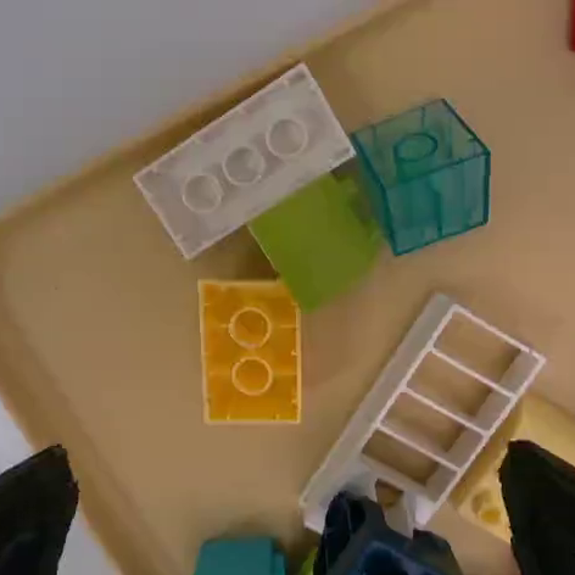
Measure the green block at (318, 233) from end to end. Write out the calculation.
Physical span ≈ 3.2 cm
Edges: (293, 194), (352, 284)
Span in pixels = sqrt((352 - 293)^2 + (284 - 194)^2) = 108 px
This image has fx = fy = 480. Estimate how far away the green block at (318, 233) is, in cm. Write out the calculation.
Depth = focal length * physical span / span in pixels = 480 * 3.2 / 108 = 14.2 cm
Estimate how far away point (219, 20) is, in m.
0.16
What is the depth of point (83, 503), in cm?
18.5
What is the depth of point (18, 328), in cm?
18.0
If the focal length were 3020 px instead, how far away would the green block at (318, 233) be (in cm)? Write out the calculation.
Depth = focal length * physical span / span in pixels = 3020 * 3.2 / 108 = 89.5 cm
